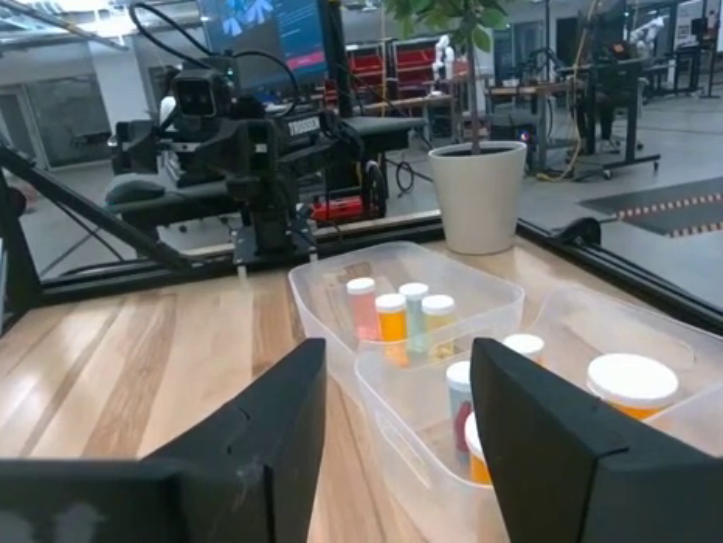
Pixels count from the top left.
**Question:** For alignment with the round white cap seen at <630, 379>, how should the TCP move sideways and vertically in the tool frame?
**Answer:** 6.2 in to the right, then 4.2 in down

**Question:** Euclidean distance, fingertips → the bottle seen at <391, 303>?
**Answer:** about 13.4 in

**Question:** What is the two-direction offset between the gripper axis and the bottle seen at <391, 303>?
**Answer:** 1.5 in to the right, then 5.2 in down

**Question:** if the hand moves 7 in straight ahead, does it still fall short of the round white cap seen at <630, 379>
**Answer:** nope

